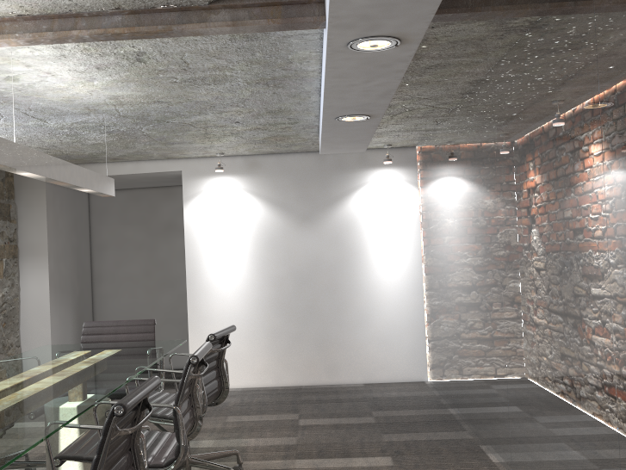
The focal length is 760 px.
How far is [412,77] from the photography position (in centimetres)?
419

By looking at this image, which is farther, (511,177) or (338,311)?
(338,311)

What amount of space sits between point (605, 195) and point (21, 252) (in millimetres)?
5799

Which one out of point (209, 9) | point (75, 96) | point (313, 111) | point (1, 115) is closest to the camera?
point (209, 9)

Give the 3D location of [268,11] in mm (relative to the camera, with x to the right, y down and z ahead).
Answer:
(-167, -830, 2829)

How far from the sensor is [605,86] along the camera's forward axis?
8.37 ft

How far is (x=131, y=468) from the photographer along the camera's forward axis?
2.44 meters

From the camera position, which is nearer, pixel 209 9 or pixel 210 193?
pixel 209 9

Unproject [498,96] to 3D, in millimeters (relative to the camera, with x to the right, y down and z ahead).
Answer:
(951, -711, 3971)

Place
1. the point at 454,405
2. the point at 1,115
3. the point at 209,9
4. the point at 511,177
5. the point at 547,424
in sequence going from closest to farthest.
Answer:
the point at 209,9 → the point at 547,424 → the point at 511,177 → the point at 1,115 → the point at 454,405

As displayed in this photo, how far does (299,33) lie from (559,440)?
202 centimetres

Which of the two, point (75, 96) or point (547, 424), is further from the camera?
point (75, 96)

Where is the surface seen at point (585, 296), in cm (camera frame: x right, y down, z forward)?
(99, 22, 283)

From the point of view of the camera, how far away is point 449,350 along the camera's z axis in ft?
19.1

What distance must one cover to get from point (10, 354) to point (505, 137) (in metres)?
4.94

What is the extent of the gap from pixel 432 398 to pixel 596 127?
392 centimetres

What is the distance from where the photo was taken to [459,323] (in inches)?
210

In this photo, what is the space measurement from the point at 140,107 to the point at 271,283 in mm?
2800

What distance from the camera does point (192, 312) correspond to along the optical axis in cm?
703

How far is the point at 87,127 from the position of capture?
5.22m

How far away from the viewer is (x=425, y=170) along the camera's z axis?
6.55 m

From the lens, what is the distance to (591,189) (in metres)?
2.73

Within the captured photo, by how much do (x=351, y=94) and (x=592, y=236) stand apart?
1571 millimetres
